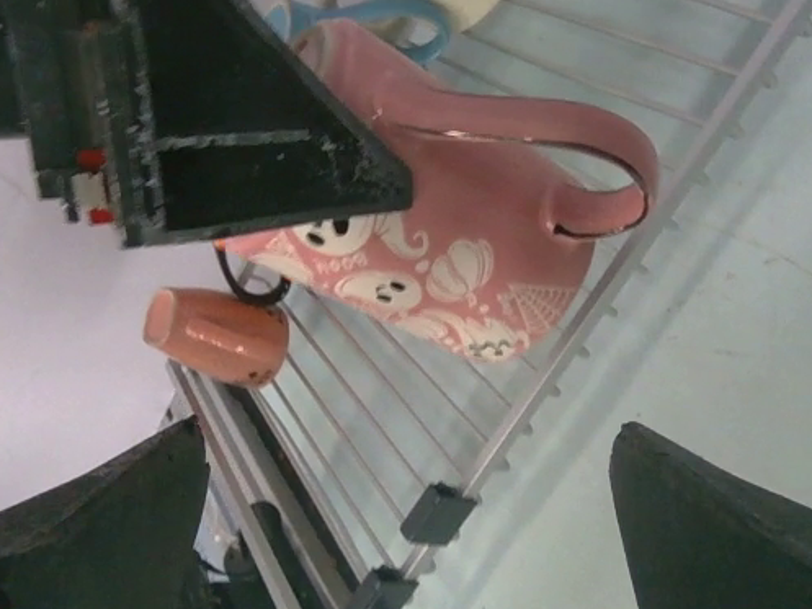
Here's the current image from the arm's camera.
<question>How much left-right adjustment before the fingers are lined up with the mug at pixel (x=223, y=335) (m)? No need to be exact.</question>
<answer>0.13 meters left, roughly.</answer>
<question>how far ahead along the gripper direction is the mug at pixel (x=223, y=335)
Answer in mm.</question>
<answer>Something like 236 millimeters.</answer>
